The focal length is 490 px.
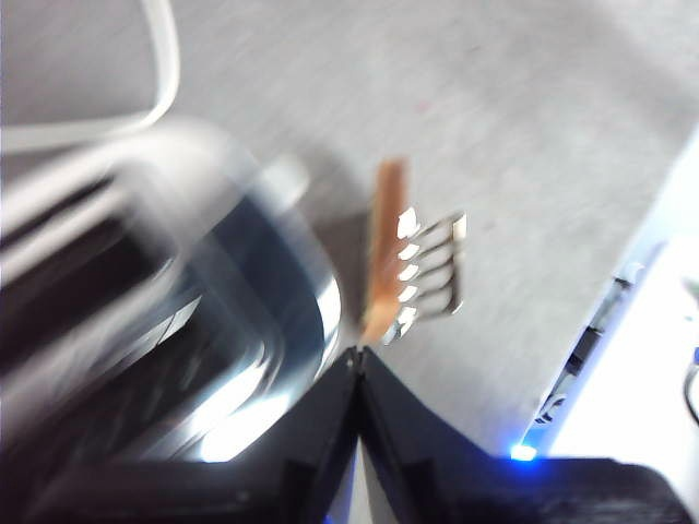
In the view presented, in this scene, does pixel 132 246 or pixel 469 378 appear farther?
pixel 469 378

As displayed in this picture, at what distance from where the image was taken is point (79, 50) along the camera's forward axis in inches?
16.49

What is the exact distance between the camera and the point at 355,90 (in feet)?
1.56

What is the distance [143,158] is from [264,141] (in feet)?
0.72

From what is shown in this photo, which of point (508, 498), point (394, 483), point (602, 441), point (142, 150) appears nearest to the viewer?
point (508, 498)

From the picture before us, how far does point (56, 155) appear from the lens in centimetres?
39.7

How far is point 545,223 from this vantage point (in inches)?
19.21

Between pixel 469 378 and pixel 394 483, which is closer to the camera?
pixel 394 483

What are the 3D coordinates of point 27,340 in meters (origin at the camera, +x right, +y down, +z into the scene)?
(-0.151, 0.035, 0.228)

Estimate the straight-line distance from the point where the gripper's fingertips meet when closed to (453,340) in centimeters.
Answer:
32.1

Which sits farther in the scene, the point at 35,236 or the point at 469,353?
the point at 469,353

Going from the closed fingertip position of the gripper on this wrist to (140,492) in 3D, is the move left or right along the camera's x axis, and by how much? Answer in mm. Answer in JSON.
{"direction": "left", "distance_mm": 23}

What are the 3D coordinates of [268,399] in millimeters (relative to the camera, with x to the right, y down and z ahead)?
(-42, 63, 231)

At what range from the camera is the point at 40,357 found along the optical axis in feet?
0.76

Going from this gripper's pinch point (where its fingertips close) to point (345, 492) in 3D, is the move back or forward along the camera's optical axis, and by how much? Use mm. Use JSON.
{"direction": "back", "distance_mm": 31}

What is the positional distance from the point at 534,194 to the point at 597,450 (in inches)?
9.54

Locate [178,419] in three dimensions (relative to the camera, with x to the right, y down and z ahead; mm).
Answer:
(-81, 71, 226)

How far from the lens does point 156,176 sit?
0.23 metres

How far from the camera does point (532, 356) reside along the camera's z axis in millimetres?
452

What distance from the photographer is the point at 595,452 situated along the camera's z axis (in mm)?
442

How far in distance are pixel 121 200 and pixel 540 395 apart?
377 millimetres

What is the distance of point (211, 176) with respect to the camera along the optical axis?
24.0 centimetres

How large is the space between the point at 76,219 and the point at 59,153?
0.722 feet

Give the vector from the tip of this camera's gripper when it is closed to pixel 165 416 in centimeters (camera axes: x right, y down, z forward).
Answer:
(-8.7, 4.3, 9.4)

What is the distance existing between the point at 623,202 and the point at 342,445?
0.51 metres

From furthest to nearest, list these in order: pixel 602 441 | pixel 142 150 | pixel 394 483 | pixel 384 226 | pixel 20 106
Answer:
pixel 602 441, pixel 20 106, pixel 384 226, pixel 142 150, pixel 394 483

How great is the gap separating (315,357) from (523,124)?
38.3 cm
